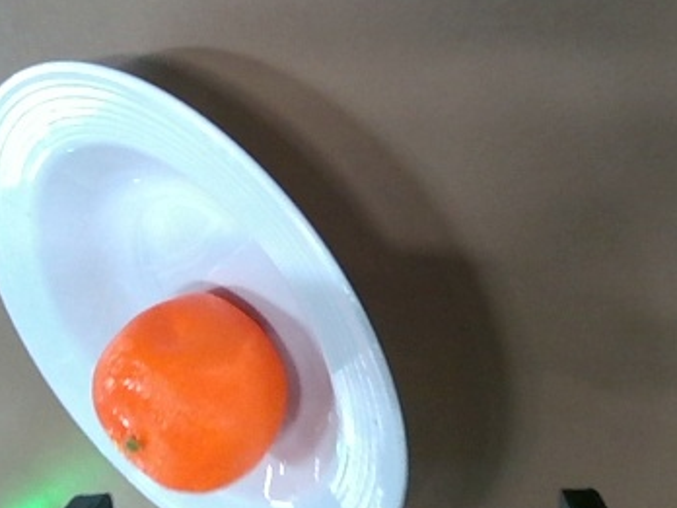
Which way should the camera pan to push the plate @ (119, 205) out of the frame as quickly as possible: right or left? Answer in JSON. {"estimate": "right"}
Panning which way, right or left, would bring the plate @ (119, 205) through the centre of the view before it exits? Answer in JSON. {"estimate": "left"}
